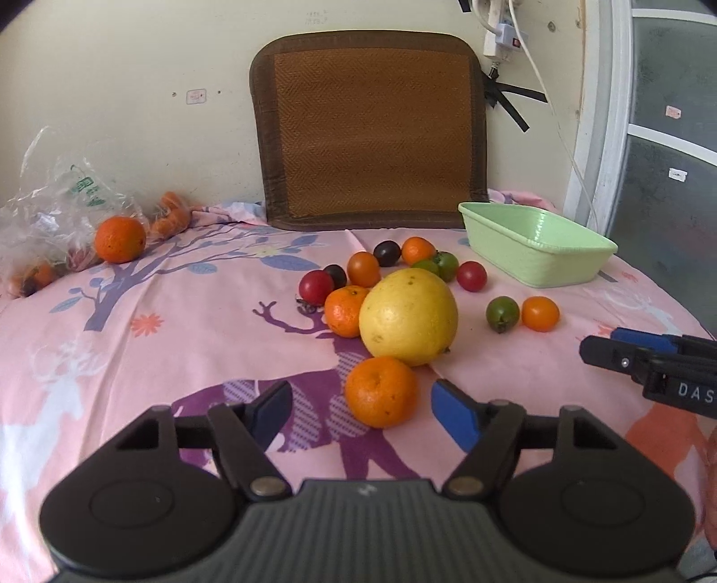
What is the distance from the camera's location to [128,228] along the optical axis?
13.16 inches

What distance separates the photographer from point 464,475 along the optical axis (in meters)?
0.063

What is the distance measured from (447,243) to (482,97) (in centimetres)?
30.7

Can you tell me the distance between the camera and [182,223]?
457 mm

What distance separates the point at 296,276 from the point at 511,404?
10.28 inches

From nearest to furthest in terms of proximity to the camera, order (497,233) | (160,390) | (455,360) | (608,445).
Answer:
(608,445), (160,390), (455,360), (497,233)

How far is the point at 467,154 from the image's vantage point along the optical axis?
0.525 meters

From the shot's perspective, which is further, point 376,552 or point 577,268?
point 577,268

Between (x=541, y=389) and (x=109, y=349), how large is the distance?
328 mm

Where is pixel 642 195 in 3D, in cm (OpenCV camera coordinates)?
(52.9, -21.7, 44.8)

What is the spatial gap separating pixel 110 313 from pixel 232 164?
33.3 cm

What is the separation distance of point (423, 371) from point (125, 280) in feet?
1.069

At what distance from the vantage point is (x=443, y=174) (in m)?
0.538

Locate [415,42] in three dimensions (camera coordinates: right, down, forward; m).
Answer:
(0.079, -0.431, 0.410)

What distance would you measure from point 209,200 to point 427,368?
0.473 m

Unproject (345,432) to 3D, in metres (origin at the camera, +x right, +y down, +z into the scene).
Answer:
(-0.011, 0.068, 0.175)

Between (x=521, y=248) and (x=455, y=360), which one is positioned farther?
(x=521, y=248)

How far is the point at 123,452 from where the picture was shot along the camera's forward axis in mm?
59

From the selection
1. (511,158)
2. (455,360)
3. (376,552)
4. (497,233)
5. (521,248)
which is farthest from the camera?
(511,158)

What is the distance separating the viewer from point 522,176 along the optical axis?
598mm

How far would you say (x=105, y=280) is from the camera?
300 mm

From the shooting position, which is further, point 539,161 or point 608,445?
point 539,161

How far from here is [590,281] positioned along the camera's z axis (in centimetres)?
35.4
